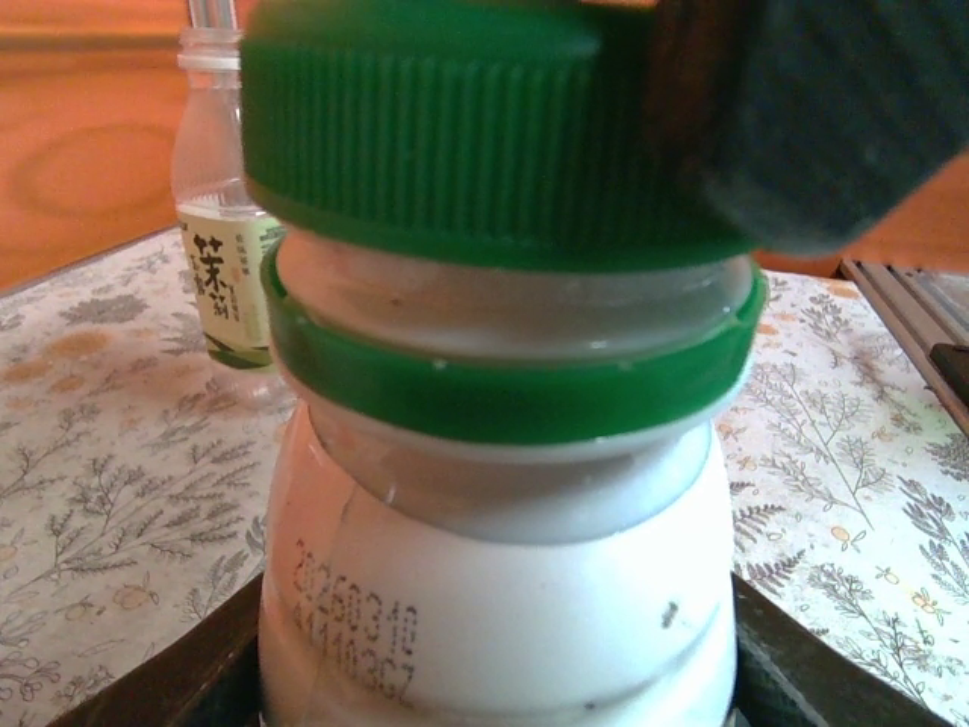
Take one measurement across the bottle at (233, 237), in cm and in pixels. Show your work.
Real size ≈ 20.0 cm
Edges: (187, 30), (271, 408)
Apparent size = √((271 − 187)² + (408 − 30)²) = 387 px
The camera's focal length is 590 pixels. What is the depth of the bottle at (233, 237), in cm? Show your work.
Depth = focal length × real size ÷ apparent size = 590 × 20.0 ÷ 387 = 30.5 cm
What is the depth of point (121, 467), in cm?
30.3
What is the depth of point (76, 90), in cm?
55.7
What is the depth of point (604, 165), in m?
0.043
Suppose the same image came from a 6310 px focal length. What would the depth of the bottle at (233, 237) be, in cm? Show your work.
Depth = focal length × real size ÷ apparent size = 6310 × 20.0 ÷ 387 = 326.1 cm
